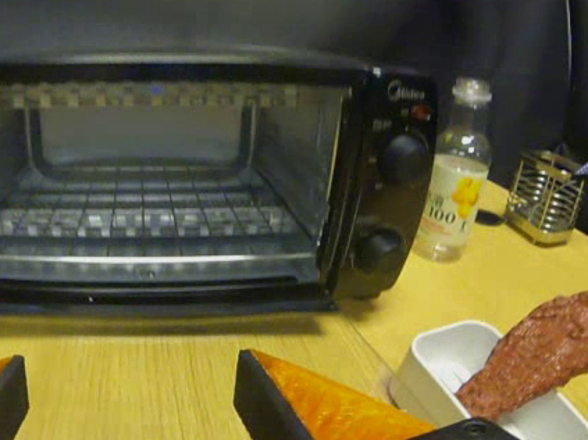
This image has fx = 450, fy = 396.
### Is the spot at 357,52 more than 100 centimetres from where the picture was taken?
no

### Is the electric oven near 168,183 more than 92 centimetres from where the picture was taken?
no

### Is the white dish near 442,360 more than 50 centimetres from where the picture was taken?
no

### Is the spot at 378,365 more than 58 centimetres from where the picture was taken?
no

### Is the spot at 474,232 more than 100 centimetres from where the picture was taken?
no

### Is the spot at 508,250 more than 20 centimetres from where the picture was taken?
yes

